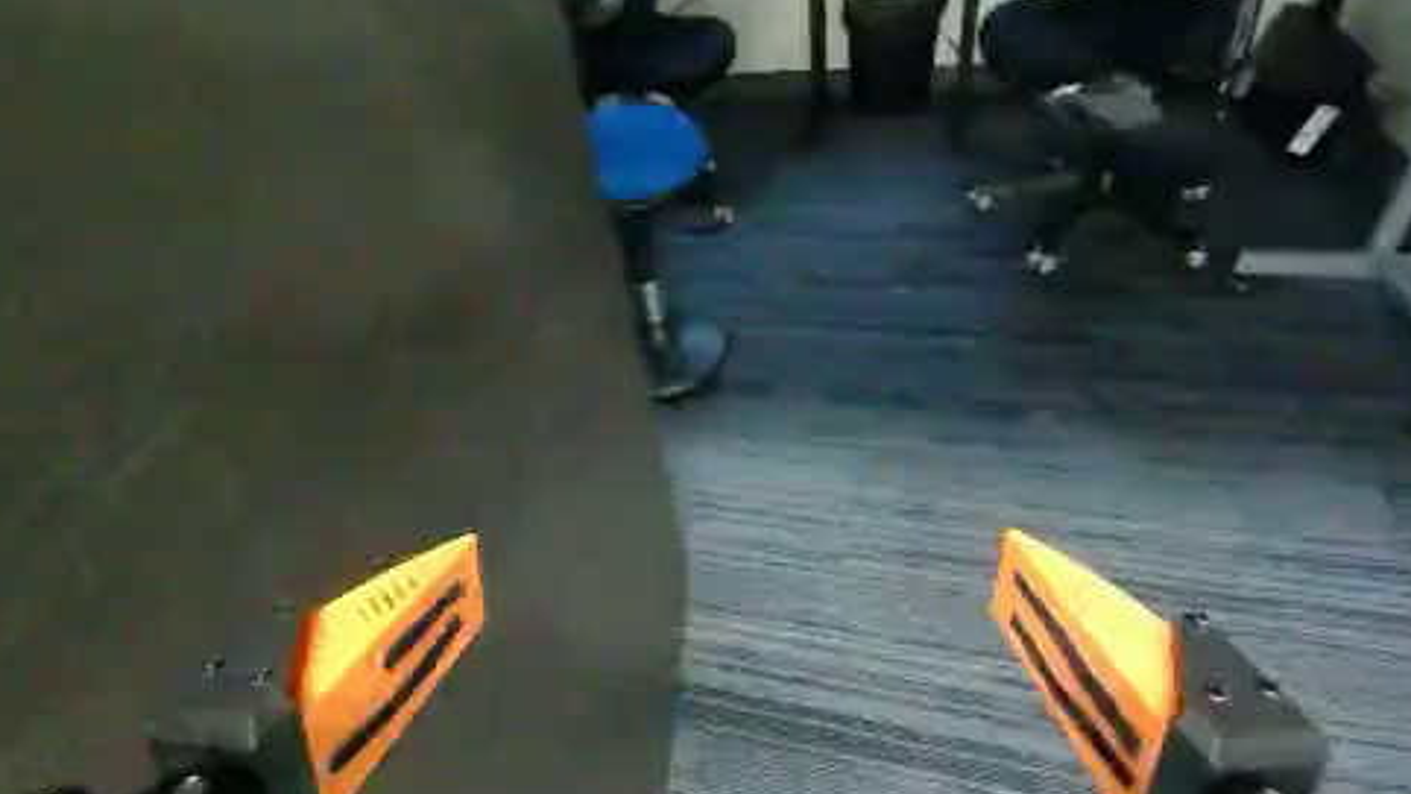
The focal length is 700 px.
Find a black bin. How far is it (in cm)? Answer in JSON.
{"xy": [891, 19], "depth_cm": 249.8}
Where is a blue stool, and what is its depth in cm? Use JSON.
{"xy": [651, 150], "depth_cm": 127.0}
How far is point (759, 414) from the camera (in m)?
1.523
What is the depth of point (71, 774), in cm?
18.1
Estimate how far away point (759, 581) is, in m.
1.214
